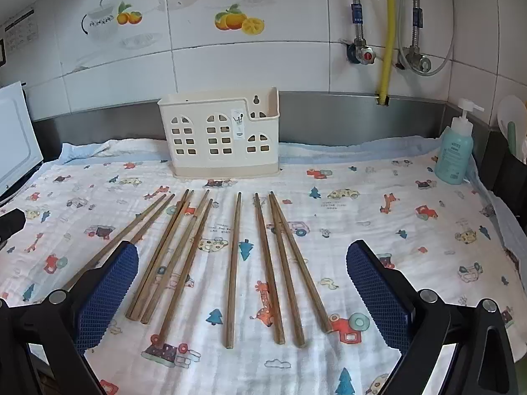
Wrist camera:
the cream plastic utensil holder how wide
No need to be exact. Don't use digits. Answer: One hundred eighty-seven millimetres.
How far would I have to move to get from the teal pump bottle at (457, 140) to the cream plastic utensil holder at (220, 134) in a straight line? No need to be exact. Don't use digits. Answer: Four hundred thirty-one millimetres.
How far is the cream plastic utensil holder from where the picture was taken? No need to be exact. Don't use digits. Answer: Four hundred eight millimetres.
